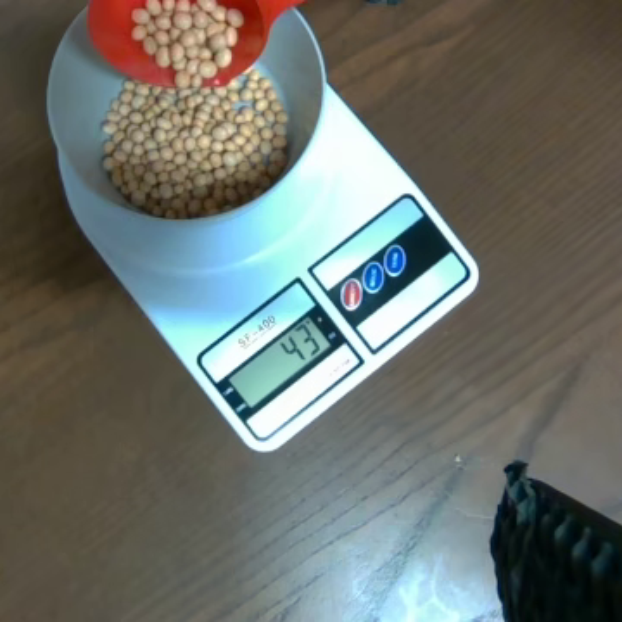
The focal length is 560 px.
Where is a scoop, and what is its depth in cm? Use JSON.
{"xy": [118, 49], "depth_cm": 21.3}
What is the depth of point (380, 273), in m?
0.288
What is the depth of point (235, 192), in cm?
26.7
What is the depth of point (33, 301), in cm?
31.3
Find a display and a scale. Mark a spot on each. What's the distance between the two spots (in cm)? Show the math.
Display: pixel (303, 344), depth ≈ 28.6 cm
Scale: pixel (287, 287), depth ≈ 28.7 cm
Difference in the image plane ≈ 3.0 cm
Depth difference = 28.7 − 28.6 = 0.1 cm
Total distance = √(difference in the image plane² + depth difference²) = √(3.0² + 0.1²) = 3.0 cm
